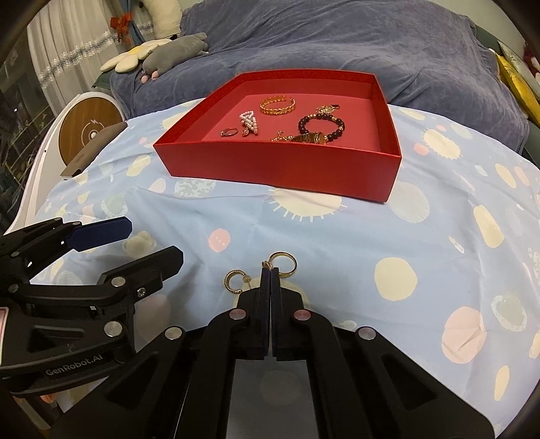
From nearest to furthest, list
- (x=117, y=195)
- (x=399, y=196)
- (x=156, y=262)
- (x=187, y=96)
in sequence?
(x=156, y=262) < (x=399, y=196) < (x=117, y=195) < (x=187, y=96)

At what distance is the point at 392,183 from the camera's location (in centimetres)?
14.0

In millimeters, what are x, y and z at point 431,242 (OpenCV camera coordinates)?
(132, 19, 132)

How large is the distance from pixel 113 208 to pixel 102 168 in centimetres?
17.0

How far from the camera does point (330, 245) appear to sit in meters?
0.15

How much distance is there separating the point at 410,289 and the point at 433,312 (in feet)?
0.09

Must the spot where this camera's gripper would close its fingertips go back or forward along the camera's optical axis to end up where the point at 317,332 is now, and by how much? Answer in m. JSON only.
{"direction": "back", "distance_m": 0.064}

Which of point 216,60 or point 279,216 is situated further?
point 216,60

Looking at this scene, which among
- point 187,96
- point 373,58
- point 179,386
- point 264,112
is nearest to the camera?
point 179,386

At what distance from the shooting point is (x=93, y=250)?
0.576 feet

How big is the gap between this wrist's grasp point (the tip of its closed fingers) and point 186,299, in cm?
6.7

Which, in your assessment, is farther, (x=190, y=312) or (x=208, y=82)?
(x=208, y=82)

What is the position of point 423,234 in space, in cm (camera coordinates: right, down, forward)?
(12.7, 1.3, 13.8)

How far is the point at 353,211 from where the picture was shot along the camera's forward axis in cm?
16.1

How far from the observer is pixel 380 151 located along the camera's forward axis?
19.7 cm

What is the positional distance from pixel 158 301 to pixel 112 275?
0.08m

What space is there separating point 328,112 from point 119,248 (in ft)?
1.03

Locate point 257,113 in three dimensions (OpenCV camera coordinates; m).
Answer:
(-0.020, -0.161, 0.290)

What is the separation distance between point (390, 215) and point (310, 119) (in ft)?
0.57

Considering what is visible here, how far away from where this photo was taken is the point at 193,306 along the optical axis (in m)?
0.13

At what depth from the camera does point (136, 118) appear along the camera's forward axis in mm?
434

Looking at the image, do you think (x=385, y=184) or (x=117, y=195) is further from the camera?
(x=117, y=195)

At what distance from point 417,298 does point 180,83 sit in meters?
1.07

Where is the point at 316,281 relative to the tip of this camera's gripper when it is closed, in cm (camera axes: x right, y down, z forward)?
(3.0, 0.5, 0.4)

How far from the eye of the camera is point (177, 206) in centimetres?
19.4

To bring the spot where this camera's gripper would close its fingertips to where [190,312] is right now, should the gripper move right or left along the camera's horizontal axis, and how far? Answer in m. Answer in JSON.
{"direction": "left", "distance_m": 0.058}

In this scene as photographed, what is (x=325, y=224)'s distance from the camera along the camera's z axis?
15.7 cm
